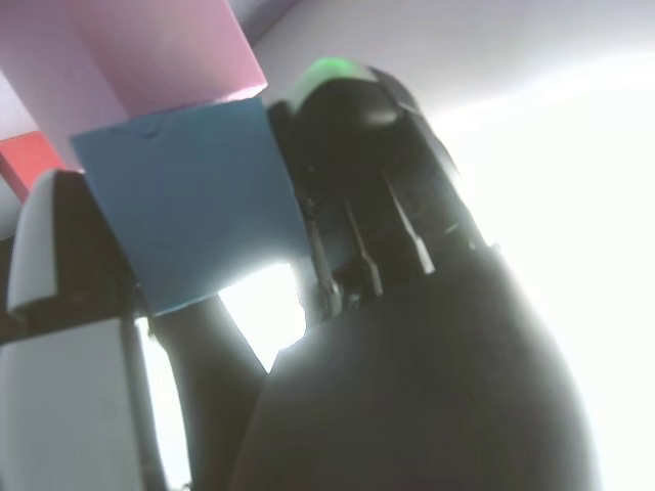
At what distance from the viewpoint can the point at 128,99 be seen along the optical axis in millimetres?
105

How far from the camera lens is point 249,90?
5.79 inches
